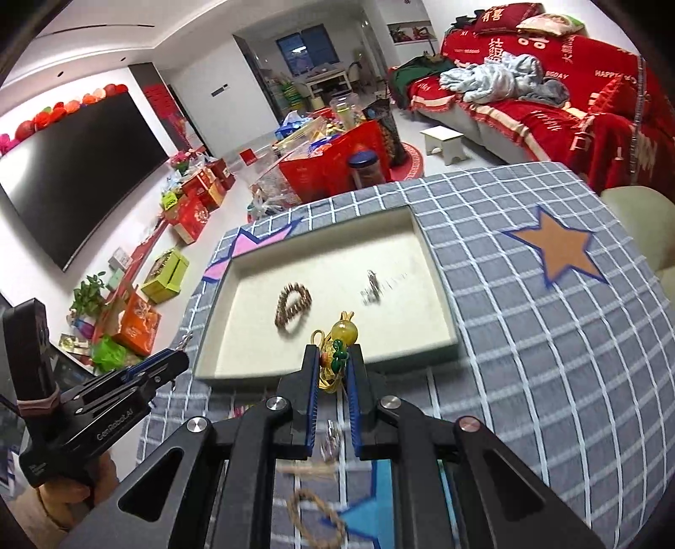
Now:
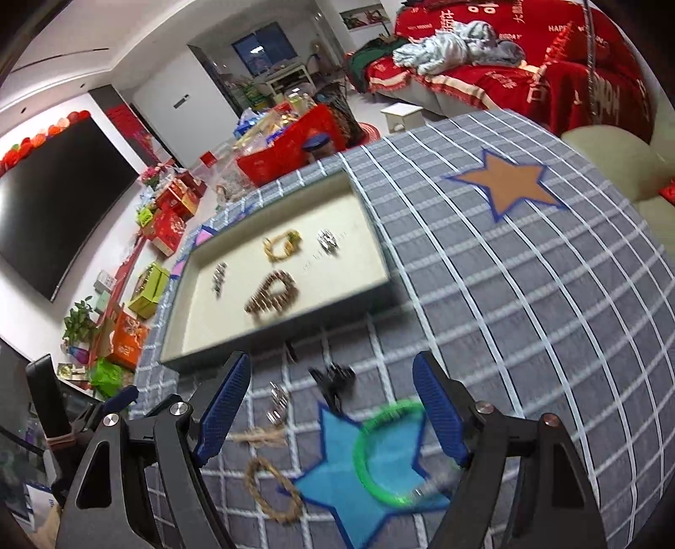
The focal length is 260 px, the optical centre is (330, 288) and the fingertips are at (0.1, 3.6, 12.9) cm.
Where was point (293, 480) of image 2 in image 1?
[339, 512]
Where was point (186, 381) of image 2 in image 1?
[219, 399]
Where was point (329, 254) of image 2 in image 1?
[388, 293]
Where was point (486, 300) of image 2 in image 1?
[533, 366]
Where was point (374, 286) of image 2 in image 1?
[445, 343]
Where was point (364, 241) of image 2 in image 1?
[427, 289]
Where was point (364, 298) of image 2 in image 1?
[432, 352]
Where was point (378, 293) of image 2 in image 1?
[444, 350]
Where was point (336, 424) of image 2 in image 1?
[388, 466]
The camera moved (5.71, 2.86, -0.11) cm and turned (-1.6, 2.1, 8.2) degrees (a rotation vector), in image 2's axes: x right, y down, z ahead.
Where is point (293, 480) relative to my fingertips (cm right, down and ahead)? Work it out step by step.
In image 1: (339, 512)
Lens distortion: too large to triangulate
Depth by eye ≈ 16.5 cm
Right of the camera ≈ -3.0 cm
Down from the camera ≈ 15.3 cm
Offset = (right, down, depth) - fingertips = (-3.0, 15.3, 16.5) - (0.1, 3.6, 12.9) = (-3.1, 11.7, 3.6) cm
Between the fingers? no
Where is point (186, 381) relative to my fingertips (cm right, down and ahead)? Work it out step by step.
In image 1: (219, 399)
Lens distortion: too large to triangulate
Depth by eye ≈ 27.4 cm
Right of the camera ≈ -18.0 cm
Down from the camera ≈ 11.6 cm
Offset = (right, down, depth) - fingertips = (-18.0, 11.6, 27.4) - (0.1, 3.6, 12.9) = (-18.1, 8.0, 14.5) cm
Between the fingers? no
